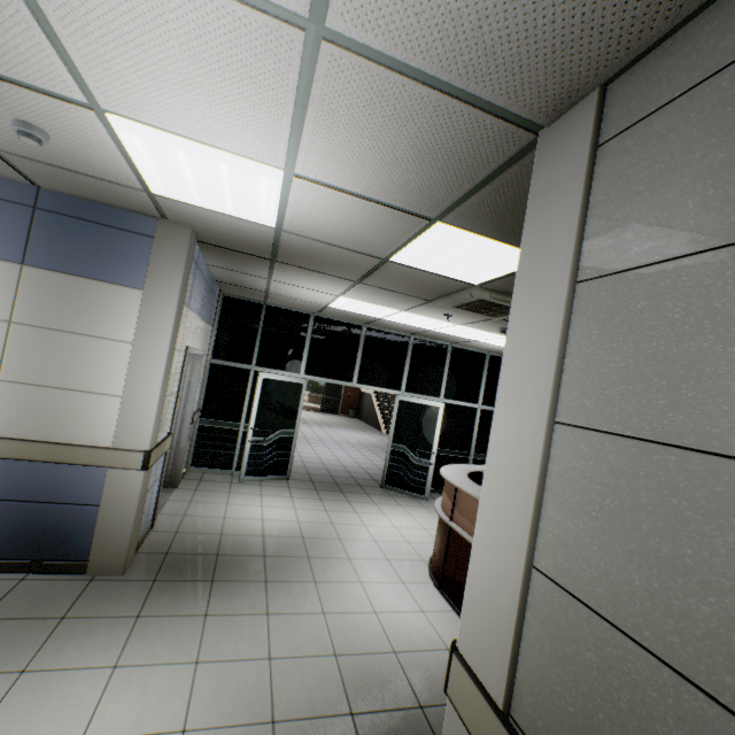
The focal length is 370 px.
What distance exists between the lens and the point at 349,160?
1.98m

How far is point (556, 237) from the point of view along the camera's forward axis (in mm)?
1355

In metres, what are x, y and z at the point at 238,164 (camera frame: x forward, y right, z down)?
(2.22, -0.78, -1.23)

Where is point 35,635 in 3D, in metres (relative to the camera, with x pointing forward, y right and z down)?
(2.55, -2.31, 1.86)

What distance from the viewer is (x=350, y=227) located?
2865mm

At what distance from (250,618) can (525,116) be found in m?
3.87

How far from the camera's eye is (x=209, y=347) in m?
6.47

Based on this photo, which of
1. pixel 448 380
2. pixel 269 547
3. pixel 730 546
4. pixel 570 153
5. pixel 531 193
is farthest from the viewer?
pixel 448 380

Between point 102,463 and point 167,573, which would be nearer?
point 102,463

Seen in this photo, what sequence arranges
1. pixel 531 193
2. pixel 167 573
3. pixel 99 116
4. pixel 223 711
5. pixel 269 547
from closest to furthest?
1. pixel 531 193
2. pixel 99 116
3. pixel 223 711
4. pixel 167 573
5. pixel 269 547

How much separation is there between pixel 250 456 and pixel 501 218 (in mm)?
5749

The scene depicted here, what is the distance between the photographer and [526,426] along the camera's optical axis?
1327 millimetres

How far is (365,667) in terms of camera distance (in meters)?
2.78

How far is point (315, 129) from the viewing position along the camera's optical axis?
1.78 metres

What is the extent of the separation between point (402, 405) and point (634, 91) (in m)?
6.73

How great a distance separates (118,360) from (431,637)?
12.3ft

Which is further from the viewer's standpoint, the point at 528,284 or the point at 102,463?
the point at 102,463

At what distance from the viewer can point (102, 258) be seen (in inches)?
130

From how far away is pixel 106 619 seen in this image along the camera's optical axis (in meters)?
2.81

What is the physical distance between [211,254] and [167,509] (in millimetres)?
3376

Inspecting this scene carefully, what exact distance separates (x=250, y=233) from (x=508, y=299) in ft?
8.74

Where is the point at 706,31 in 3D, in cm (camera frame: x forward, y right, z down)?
(100, 92, -91)

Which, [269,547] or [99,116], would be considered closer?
[99,116]
